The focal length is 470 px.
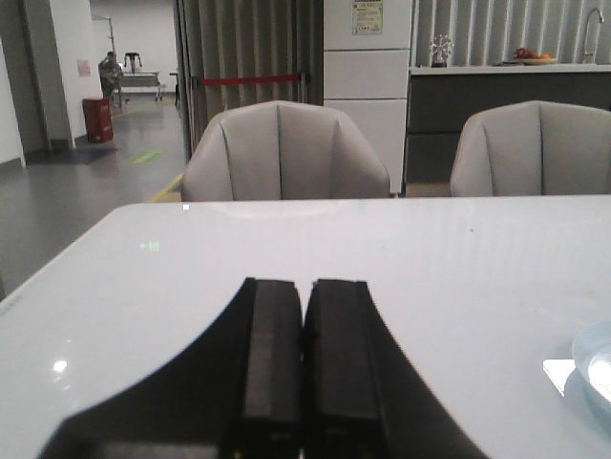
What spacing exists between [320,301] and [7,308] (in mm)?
541

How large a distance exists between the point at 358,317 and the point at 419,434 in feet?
0.104

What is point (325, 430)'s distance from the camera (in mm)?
71

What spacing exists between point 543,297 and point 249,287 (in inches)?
20.08

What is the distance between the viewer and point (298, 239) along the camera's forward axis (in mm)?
706

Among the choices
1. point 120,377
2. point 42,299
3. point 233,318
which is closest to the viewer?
point 233,318

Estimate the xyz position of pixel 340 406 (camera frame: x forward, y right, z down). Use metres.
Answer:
(0.073, 0.005, 0.031)

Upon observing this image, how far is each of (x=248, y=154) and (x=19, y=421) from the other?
0.828 m

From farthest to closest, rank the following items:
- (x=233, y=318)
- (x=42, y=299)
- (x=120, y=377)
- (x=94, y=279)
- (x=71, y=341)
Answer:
1. (x=94, y=279)
2. (x=42, y=299)
3. (x=71, y=341)
4. (x=120, y=377)
5. (x=233, y=318)

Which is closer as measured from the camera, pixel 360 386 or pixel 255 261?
pixel 360 386

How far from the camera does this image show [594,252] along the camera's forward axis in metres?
0.646

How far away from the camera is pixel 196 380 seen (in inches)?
2.96

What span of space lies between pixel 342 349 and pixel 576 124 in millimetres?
1167

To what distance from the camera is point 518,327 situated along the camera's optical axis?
1.547 ft

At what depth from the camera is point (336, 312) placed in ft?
0.326

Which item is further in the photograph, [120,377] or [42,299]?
[42,299]

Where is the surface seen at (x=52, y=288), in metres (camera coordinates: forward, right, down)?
(0.564, -0.304, 0.095)

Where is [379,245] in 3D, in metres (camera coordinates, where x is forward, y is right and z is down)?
(0.678, 0.106, 0.054)

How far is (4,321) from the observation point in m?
0.494

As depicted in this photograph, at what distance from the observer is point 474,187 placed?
1009mm

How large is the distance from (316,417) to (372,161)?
3.409ft

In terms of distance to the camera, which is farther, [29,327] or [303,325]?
[29,327]

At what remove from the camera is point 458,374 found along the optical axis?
1.325ft
